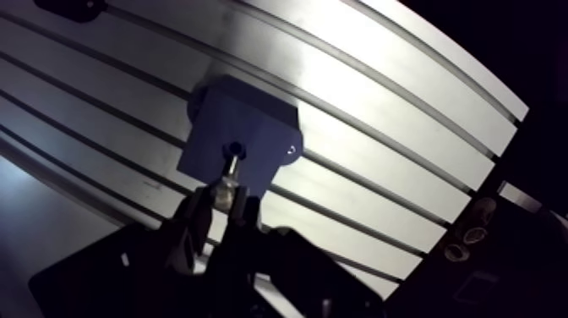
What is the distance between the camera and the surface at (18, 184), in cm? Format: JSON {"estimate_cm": 33.7}
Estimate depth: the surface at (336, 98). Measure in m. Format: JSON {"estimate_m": 0.295}
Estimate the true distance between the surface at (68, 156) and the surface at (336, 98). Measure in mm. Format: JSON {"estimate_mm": 314}
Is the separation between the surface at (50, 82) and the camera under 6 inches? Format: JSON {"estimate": false}
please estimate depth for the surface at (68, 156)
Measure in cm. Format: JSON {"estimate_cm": 33.1}
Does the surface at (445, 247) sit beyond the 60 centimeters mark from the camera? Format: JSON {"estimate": true}
